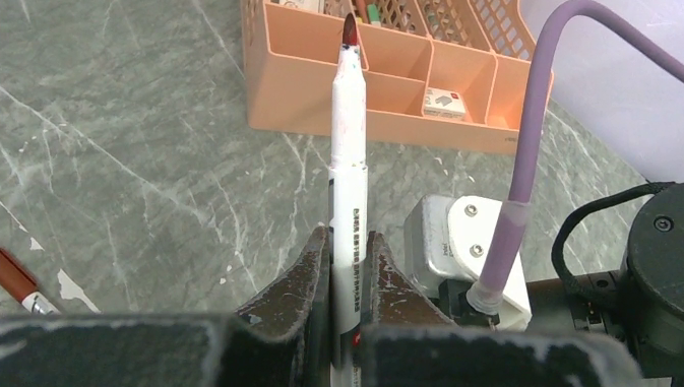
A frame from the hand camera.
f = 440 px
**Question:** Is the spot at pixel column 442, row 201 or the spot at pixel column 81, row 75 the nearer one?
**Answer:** spot at pixel column 442, row 201

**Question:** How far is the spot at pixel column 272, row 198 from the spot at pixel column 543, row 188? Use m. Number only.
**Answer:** 0.321

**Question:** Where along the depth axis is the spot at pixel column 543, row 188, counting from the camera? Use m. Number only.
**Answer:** 0.499

